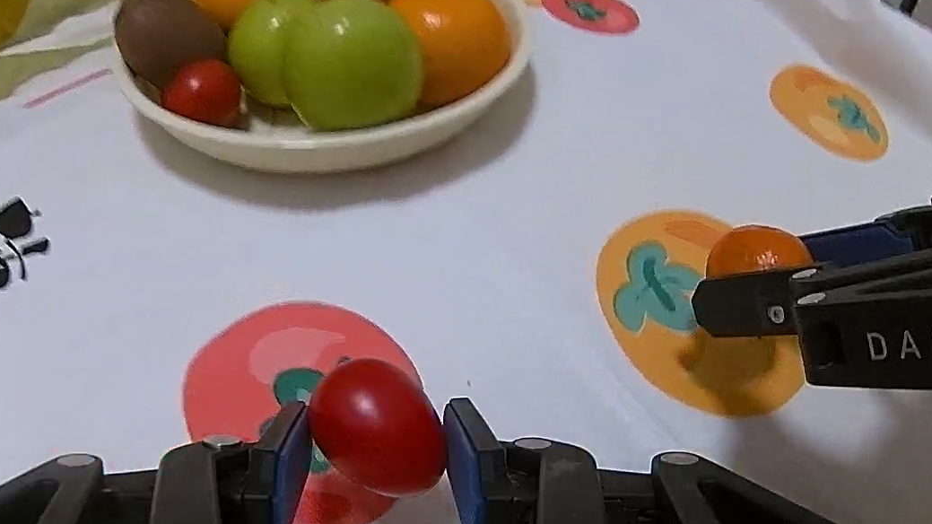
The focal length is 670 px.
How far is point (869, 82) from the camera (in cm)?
32.8
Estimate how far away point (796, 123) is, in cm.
31.2
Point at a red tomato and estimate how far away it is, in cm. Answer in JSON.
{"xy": [376, 426], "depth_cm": 13.8}
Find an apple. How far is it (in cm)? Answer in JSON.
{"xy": [351, 54], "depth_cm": 22.9}
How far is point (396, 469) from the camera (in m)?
0.138
